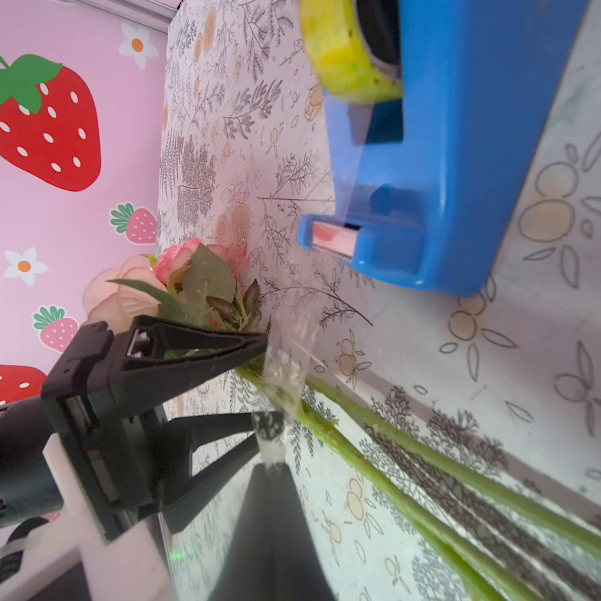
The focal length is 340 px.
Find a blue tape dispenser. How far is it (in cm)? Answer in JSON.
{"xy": [434, 152], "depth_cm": 8.7}
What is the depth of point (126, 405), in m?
0.15
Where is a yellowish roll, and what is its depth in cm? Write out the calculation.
Pixel: (350, 77)
Endpoints: (314, 68), (363, 40)
Size in pixels = √((363 - 314)² + (68 - 40)²) = 56 px
Physical size ≈ 1.5 cm
Distance from the camera = focal length × physical size / size in pixels = 340 × 1.5 / 56 = 9.1 cm
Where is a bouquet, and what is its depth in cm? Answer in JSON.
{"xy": [183, 285], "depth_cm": 26.0}
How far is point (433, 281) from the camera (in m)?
0.10
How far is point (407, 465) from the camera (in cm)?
13.3
